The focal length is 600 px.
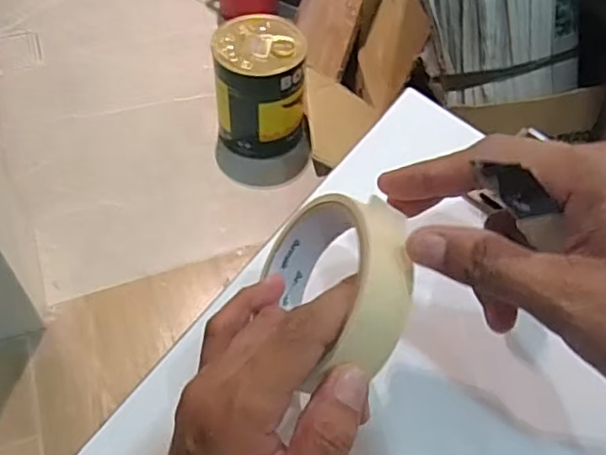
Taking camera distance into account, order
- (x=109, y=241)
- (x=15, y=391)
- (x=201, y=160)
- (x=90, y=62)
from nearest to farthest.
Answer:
(x=15, y=391) → (x=109, y=241) → (x=201, y=160) → (x=90, y=62)

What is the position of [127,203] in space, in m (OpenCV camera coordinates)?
(-0.303, -0.041, 1.034)

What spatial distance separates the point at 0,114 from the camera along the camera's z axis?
3.757 ft

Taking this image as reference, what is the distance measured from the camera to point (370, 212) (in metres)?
0.254

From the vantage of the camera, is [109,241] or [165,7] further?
[165,7]

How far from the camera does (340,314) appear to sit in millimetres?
240

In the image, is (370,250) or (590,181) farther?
(370,250)

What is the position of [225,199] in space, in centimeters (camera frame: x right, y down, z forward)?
(-14.4, -5.2, 111.4)

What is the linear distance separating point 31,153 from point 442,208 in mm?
1021

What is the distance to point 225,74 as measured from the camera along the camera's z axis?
1.008 metres

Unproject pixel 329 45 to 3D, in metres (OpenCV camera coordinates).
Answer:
(0.047, -0.317, 1.046)

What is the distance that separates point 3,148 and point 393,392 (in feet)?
3.310

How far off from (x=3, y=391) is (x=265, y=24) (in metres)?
0.716

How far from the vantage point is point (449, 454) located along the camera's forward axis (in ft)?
1.006

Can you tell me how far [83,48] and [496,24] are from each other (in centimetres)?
92.8

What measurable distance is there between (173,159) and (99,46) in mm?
395

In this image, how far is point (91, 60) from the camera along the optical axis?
50.29 inches

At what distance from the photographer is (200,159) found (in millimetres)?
1110

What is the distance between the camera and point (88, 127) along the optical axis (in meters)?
1.009

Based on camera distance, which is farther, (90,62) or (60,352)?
(90,62)

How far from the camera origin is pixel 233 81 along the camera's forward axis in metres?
1.011

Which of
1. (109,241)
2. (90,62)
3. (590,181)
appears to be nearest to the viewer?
(590,181)

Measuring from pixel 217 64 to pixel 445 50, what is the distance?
0.415m
